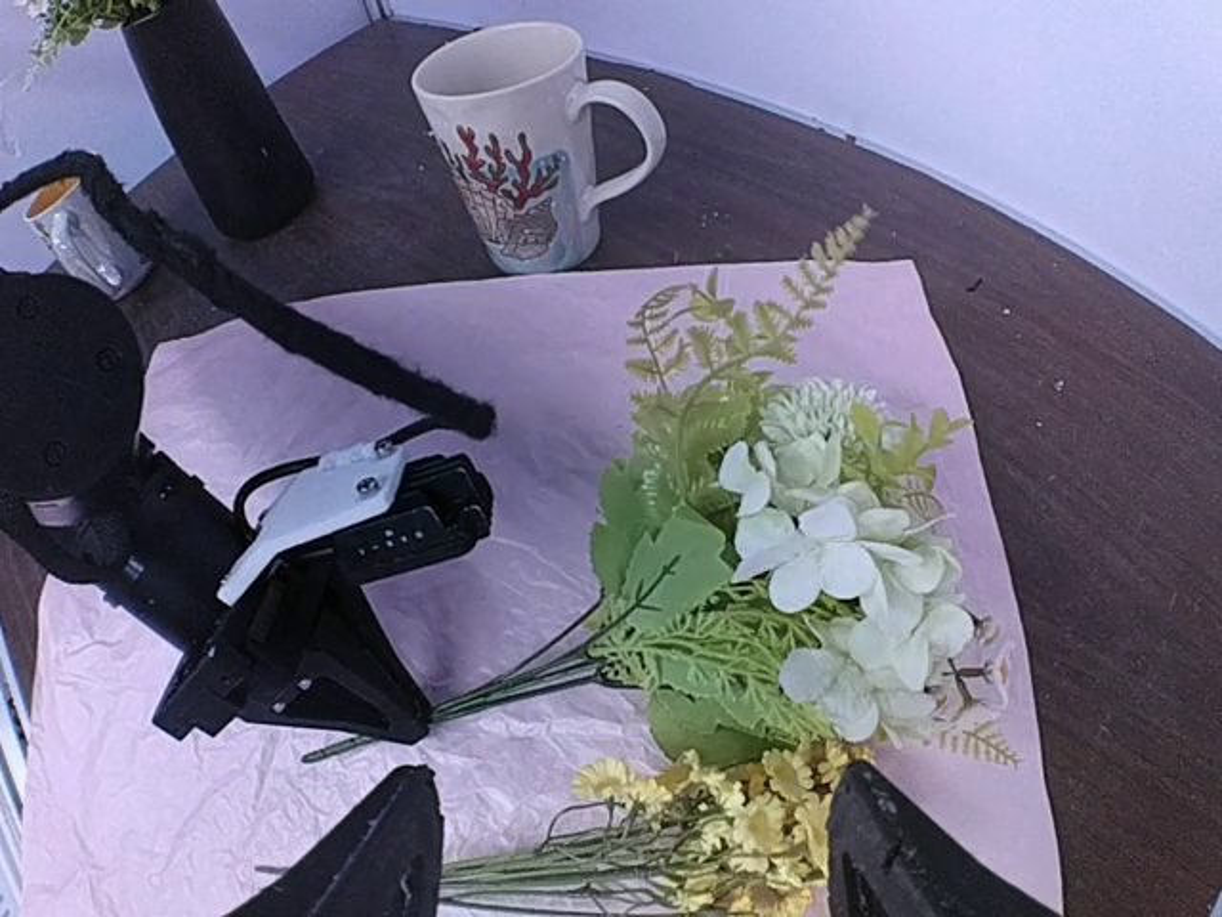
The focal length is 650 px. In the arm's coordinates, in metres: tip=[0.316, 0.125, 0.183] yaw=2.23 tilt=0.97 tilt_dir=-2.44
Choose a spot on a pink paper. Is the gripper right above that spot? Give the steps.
Pink paper: pixel (146, 822)
Where the gripper would land: (662, 810)
Error right in the image ≈ -0.268 m
Error up in the image ≈ -0.036 m
Image right, in the arm's axes = (cos(yaw), sin(yaw)) = (cos(2.23), sin(2.23)) = (-0.612, 0.790)
Image up, in the arm's axes = (-sin(yaw), cos(yaw)) = (-0.790, -0.612)
Move = error right * image right + error up * image up = -0.268 * (-0.612, 0.790) + (-0.036) * (-0.790, -0.612) = (0.192, -0.190) m
Target = tip + move = (0.316, 0.125) + (0.192, -0.190) = (0.508, -0.065) m
Length of the move = sqrt(0.192^2 + (-0.190)^2) = 0.270 m
Lined up (within 0.02 m)? 0.270 >= 0.02, so no
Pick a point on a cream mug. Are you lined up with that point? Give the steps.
Cream mug: pixel (506, 96)
Where the gripper would land: (662, 810)
Error right in the image ≈ -0.056 m
Error up in the image ≈ 0.287 m
Image right, in the arm's axes = (cos(yaw), sin(yaw)) = (cos(2.23), sin(2.23)) = (-0.612, 0.790)
Image up, in the arm's axes = (-sin(yaw), cos(yaw)) = (-0.790, -0.612)
Move = error right * image right + error up * image up = -0.056 * (-0.612, 0.790) + 0.287 * (-0.790, -0.612) = (-0.192, -0.220) m
Target = tip + move = (0.316, 0.125) + (-0.192, -0.220) = (0.124, -0.095) m
Length of the move = sqrt((-0.192)^2 + (-0.220)^2) = 0.292 m
Lined up (within 0.02 m)? 0.292 >= 0.02, so no
